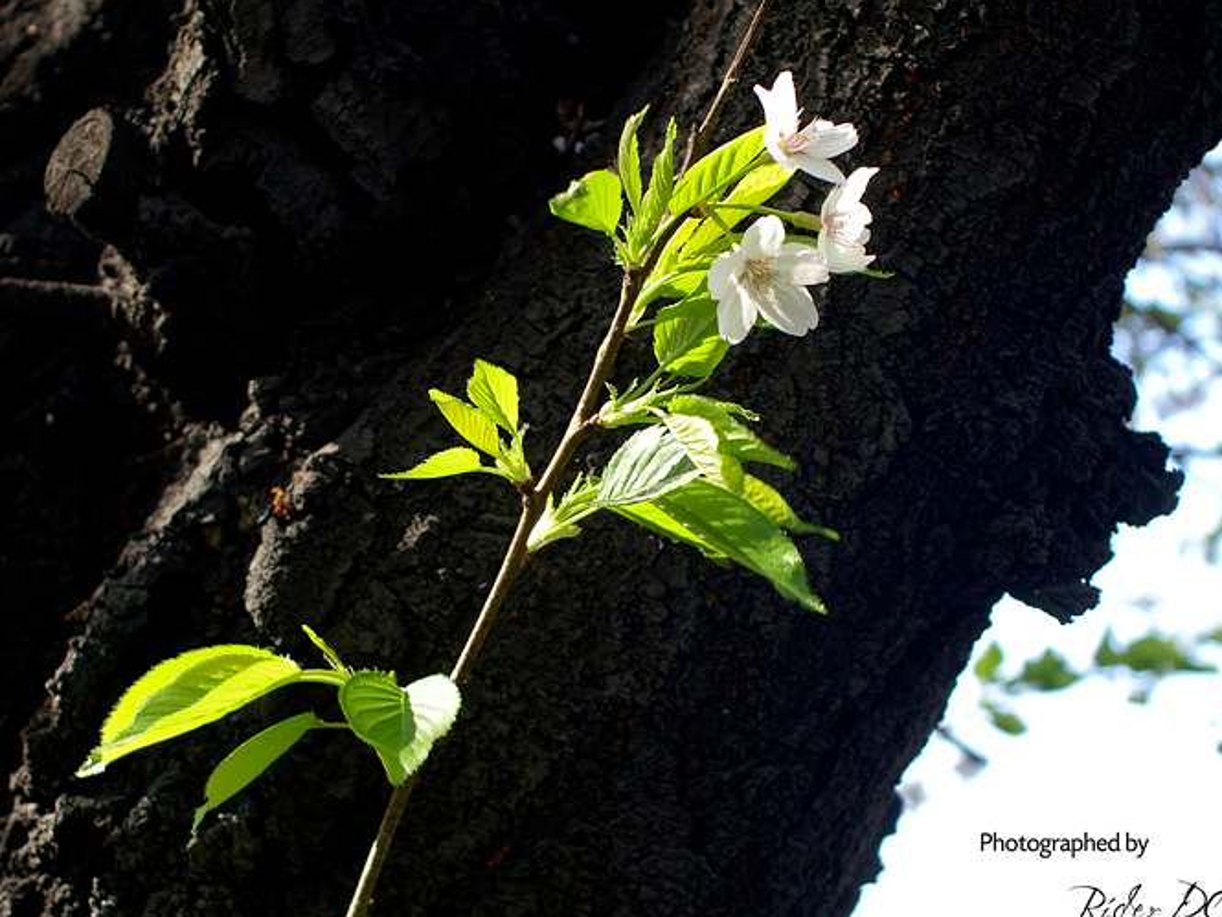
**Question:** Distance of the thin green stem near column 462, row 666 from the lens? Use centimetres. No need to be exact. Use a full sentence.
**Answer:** Measured from the camera, the thin green stem near column 462, row 666 is 41 cm away.

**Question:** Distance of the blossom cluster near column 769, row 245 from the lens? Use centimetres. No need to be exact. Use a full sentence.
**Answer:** From the lens, the blossom cluster near column 769, row 245 is about 39 cm away.

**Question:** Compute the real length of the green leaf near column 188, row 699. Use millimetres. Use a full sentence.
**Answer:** A ruler laid along the green leaf near column 188, row 699 would read about 59 mm.

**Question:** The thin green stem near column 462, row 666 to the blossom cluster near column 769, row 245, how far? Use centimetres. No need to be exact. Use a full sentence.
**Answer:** The segment joining the thin green stem near column 462, row 666 and the blossom cluster near column 769, row 245 has a length of 13 cm.

